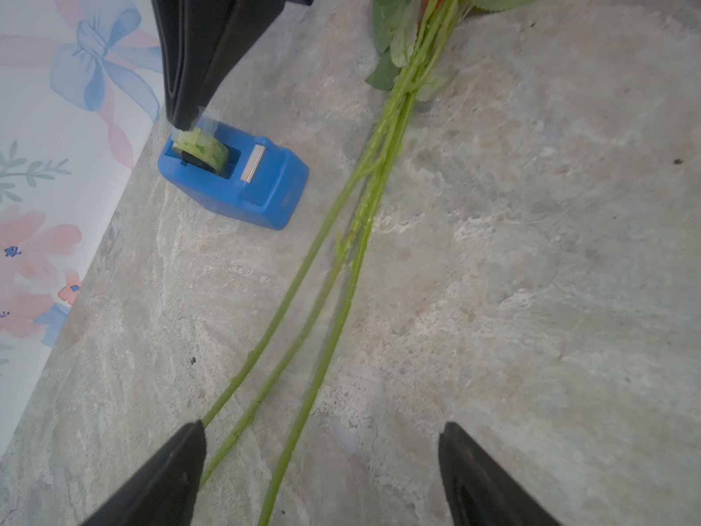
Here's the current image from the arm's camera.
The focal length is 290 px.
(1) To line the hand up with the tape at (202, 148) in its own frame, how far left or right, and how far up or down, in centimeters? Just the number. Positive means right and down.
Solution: [-8.5, -6.4]
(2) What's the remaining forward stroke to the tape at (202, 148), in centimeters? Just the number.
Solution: 15.9
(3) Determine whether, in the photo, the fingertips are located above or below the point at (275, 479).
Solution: above
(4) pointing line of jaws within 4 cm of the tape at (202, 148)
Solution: no
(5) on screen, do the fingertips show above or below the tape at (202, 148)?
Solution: below
